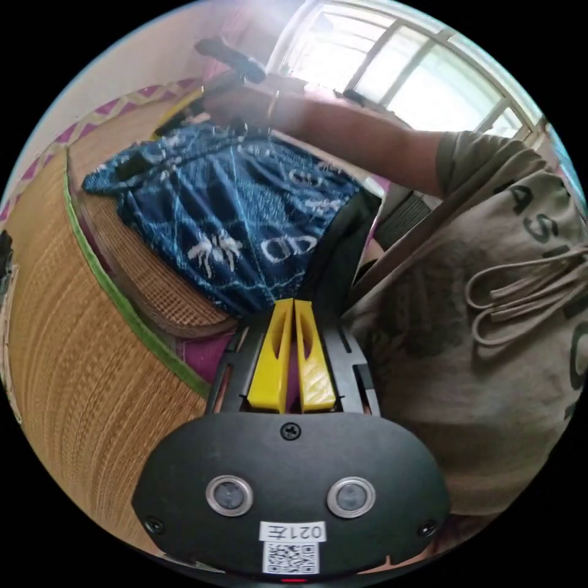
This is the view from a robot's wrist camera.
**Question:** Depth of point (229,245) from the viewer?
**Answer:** Depth: 25.2 centimeters.

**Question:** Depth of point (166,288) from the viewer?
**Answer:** Depth: 20.2 centimeters.

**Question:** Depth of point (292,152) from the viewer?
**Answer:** Depth: 44.8 centimeters.

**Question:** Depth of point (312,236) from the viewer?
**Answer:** Depth: 31.8 centimeters.

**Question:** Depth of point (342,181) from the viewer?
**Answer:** Depth: 46.4 centimeters.

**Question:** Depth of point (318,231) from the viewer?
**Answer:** Depth: 32.9 centimeters.

